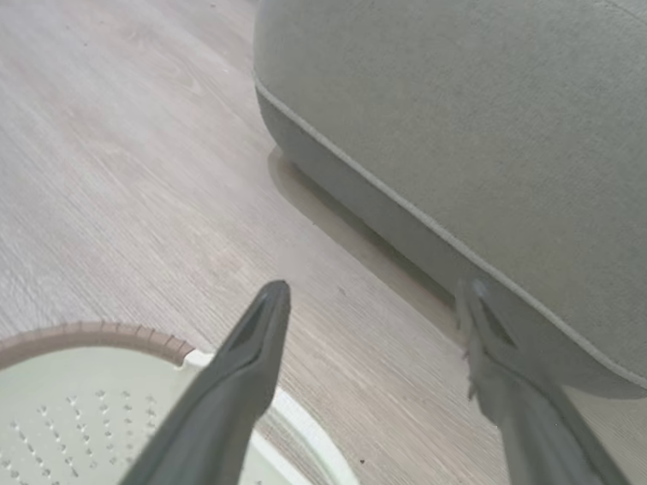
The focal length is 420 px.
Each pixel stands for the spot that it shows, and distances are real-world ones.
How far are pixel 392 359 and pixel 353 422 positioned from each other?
8.4 cm

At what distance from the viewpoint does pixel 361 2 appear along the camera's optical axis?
36.3 centimetres

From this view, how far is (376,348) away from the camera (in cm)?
44.0

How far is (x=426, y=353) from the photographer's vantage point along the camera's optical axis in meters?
0.453

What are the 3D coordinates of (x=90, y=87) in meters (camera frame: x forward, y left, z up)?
(0.601, 0.312, 0.209)

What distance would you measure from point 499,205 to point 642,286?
13.2 cm

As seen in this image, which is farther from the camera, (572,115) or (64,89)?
(64,89)

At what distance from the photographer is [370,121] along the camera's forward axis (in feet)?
1.320

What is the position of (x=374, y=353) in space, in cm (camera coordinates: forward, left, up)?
(43.5, -5.3, -11.7)

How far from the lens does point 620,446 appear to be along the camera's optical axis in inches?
16.97

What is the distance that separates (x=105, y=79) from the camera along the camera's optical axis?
0.623m

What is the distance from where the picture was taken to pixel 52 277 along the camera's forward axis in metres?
0.402

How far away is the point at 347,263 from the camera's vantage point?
51.2cm

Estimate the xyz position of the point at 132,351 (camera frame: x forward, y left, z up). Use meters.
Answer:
(0.228, 0.097, -0.056)

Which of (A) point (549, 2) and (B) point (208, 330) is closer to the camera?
(A) point (549, 2)

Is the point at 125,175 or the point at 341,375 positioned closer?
the point at 341,375

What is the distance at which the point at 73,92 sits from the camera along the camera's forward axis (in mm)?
583

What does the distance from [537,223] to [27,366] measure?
0.352m

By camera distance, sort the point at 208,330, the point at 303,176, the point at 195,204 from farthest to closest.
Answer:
the point at 303,176 → the point at 195,204 → the point at 208,330

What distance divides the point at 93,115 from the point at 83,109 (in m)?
0.017

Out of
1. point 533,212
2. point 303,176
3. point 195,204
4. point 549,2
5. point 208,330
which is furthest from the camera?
point 303,176

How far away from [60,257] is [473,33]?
0.415 m

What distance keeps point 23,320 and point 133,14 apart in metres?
0.628
